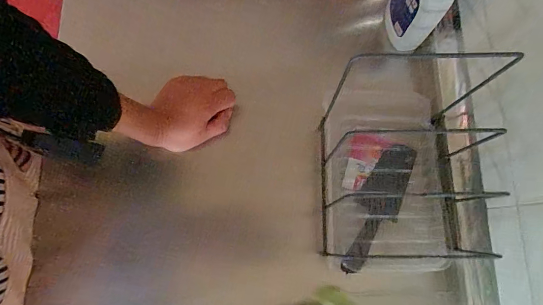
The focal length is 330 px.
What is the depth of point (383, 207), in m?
0.400
